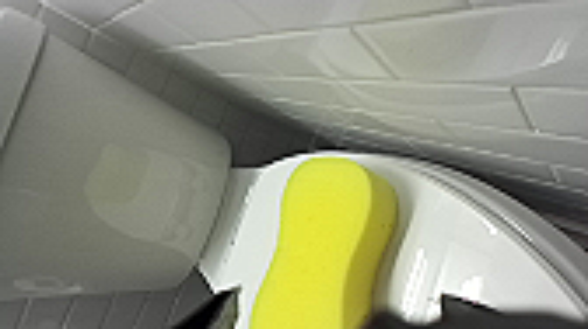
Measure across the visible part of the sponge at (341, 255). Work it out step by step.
Actual size ≈ 10.6 cm
Edge pixels: (279, 238), (377, 265)
Apparent size = √((377 - 279)² + (265 - 238)²) = 102 px
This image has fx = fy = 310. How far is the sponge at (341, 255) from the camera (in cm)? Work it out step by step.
Distance from the camera = focal length × actual size / apparent size = 310 × 10.6 / 102 = 32.2 cm
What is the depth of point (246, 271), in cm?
49.6
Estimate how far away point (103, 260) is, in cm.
49.1
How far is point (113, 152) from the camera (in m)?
0.459
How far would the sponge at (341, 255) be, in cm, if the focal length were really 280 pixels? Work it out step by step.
Distance from the camera = focal length × actual size / apparent size = 280 × 10.6 / 102 = 29.1 cm
